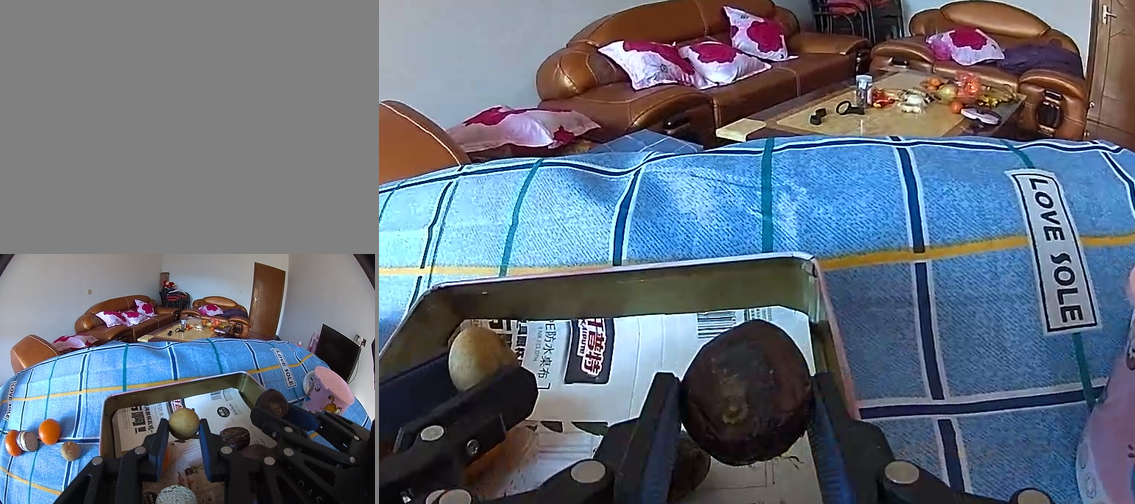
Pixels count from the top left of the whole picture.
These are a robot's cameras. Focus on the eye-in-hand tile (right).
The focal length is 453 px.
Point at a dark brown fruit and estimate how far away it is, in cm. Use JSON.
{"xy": [747, 403], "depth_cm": 10.6}
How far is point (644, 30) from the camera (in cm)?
235.2
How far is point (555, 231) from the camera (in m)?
0.252
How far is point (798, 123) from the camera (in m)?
1.453
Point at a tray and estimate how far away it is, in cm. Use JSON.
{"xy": [618, 280], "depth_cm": 20.7}
